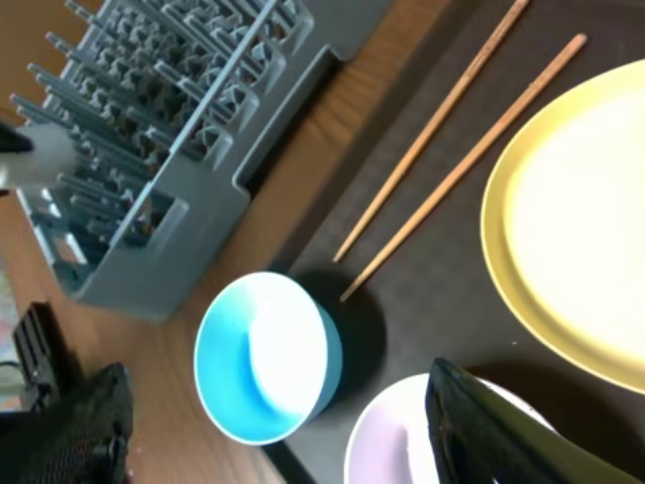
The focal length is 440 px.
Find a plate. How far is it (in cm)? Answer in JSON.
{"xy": [591, 217], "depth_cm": 25.4}
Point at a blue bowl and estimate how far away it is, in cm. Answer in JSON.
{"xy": [269, 350], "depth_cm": 35.8}
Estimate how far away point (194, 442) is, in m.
0.39
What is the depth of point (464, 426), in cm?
7.1
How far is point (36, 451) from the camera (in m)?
0.06
